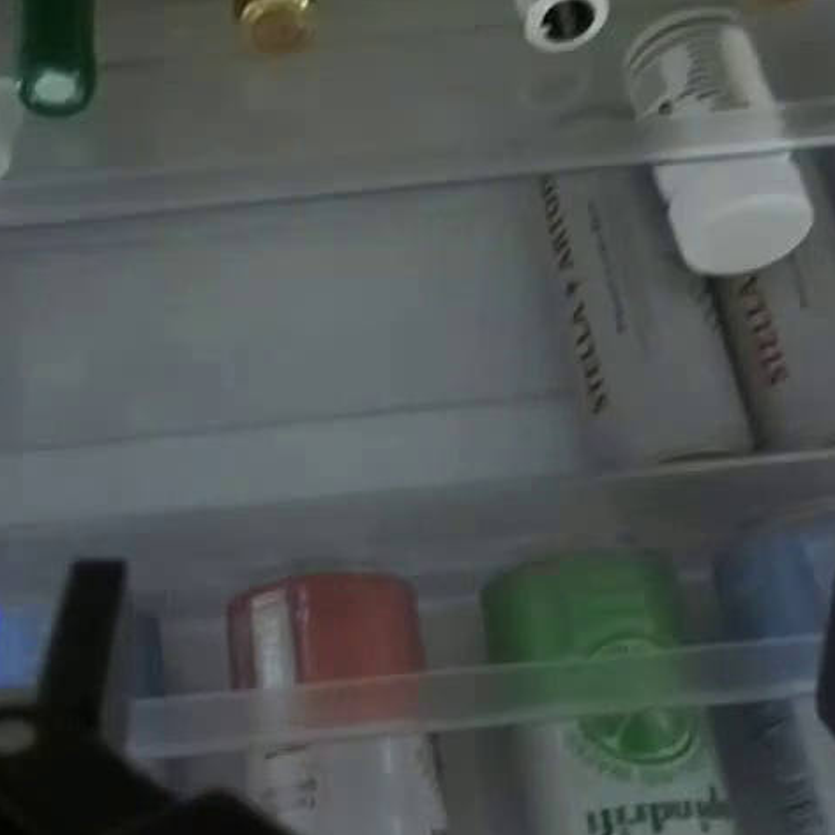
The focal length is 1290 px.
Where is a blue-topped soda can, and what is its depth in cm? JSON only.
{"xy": [788, 585], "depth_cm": 43.3}
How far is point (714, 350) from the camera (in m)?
0.49
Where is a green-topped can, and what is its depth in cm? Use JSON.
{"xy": [592, 613], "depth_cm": 42.7}
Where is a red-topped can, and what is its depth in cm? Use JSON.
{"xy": [336, 641], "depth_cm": 41.5}
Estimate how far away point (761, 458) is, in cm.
42.7
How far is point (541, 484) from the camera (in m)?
0.42
